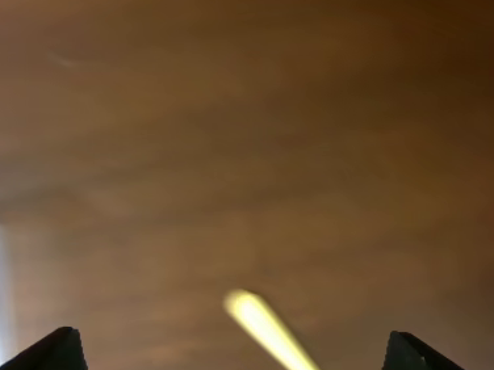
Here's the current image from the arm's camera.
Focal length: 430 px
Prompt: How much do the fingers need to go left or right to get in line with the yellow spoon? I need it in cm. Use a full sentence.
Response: In the left-right direction, the yellow spoon is displaced from the claw by 2.7 cm to the right.

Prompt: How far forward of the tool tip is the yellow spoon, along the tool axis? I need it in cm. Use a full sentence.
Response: Depth-wise, along the approach, the yellow spoon lies in front of the fingers by 17.3 cm.

